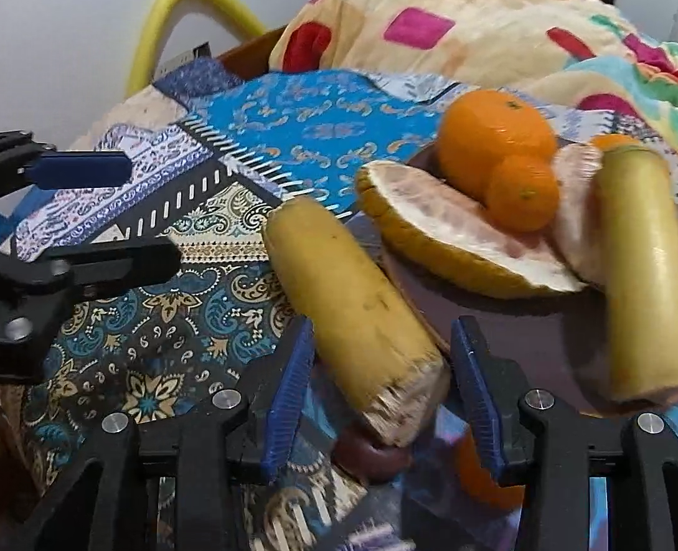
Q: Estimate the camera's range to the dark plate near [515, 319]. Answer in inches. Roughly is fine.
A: ~6 inches
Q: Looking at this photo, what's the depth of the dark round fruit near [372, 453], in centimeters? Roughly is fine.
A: ~12 centimeters
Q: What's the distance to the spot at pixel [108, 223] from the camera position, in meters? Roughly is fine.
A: ~0.22 meters
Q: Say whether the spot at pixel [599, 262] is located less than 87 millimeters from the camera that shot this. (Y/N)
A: N
